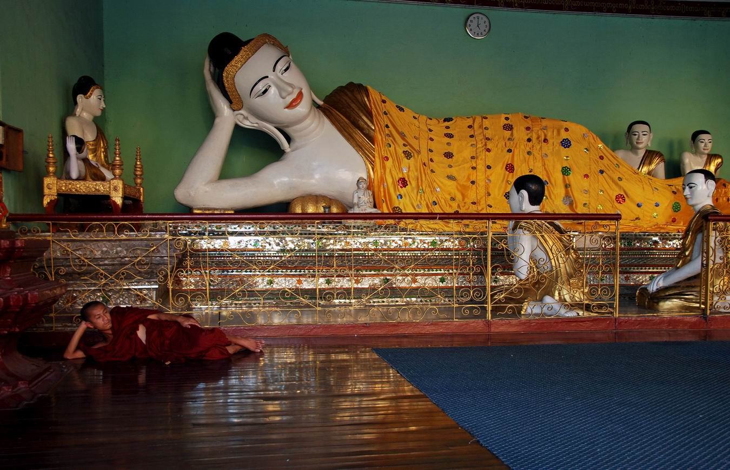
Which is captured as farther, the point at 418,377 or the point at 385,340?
the point at 385,340

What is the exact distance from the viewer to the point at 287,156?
15.8ft

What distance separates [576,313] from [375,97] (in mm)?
2503

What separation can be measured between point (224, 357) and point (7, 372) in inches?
36.8

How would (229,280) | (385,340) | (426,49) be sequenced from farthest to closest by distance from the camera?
(426,49) → (229,280) → (385,340)

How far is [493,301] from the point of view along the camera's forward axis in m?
3.88

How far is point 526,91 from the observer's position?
5992 mm

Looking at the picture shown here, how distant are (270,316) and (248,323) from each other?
0.68ft

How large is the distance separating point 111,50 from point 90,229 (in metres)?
2.42

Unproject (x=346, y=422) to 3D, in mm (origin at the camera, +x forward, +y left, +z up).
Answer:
(1883, 60, -621)

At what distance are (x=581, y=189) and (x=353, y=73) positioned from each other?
8.16ft

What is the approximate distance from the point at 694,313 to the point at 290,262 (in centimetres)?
276

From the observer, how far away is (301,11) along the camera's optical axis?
5.62 m

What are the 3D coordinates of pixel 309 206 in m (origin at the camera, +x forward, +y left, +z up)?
(4.49, 0.44, 0.22)

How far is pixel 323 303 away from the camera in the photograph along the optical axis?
3928 millimetres

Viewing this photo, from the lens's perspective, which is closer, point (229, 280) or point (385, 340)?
point (385, 340)

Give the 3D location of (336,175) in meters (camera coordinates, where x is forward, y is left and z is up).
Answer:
(4.66, 0.23, 0.49)

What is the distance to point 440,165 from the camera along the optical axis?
486 cm

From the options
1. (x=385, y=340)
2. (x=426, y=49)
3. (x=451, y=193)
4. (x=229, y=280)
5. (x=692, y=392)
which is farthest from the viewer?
(x=426, y=49)

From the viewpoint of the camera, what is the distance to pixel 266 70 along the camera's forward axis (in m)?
4.58

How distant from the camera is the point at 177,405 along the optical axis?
6.86 ft

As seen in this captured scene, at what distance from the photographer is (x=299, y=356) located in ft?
9.30

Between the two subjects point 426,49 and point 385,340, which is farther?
point 426,49
